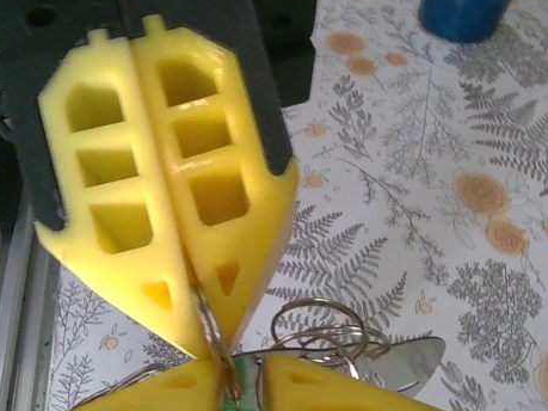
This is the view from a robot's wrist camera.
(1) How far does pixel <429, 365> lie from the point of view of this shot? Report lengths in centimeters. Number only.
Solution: 28.4
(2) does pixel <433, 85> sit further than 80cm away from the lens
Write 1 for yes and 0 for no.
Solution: 0
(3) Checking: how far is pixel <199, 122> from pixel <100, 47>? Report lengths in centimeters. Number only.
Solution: 2.4
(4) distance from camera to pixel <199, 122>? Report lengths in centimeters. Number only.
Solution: 9.0
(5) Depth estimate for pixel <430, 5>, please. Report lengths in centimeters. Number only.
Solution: 48.9
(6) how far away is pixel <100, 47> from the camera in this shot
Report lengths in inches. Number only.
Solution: 3.5
